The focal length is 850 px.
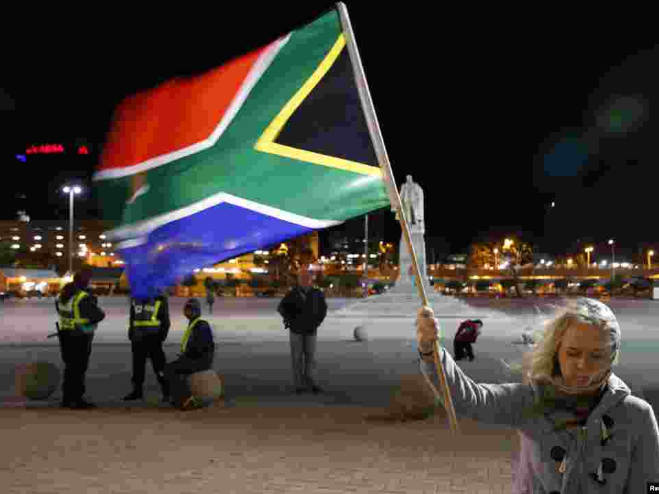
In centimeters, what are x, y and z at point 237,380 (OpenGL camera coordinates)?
(-162, -234, -1485)

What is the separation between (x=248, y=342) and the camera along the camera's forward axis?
2377 cm

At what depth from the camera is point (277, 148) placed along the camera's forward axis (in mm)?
5529

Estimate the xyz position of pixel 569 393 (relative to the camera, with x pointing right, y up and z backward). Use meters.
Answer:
(0.72, -0.44, -2.54)

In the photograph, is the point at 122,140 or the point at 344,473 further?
the point at 344,473

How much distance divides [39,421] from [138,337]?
7.15ft

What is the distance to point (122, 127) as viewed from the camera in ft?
18.2

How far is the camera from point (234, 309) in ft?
160

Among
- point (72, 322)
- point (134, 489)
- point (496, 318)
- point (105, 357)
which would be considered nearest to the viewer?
point (134, 489)

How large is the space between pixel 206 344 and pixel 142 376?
1.33 m

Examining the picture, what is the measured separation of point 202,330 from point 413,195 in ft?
110

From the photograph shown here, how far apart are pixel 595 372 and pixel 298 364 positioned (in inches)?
428

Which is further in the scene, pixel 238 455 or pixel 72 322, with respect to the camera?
pixel 72 322

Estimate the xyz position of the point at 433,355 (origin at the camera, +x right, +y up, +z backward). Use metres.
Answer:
(0.36, -0.37, -2.90)

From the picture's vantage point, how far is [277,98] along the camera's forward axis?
214 inches

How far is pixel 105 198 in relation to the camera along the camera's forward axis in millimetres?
5615

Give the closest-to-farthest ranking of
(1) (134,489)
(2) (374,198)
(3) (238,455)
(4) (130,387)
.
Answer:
1. (2) (374,198)
2. (1) (134,489)
3. (3) (238,455)
4. (4) (130,387)

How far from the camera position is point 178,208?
5.42m

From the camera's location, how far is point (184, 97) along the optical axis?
542 centimetres

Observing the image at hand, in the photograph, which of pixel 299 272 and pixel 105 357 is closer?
pixel 299 272

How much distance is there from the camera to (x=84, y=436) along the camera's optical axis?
9.26 m

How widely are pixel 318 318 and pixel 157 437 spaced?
4571mm

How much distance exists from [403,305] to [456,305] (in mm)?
2532
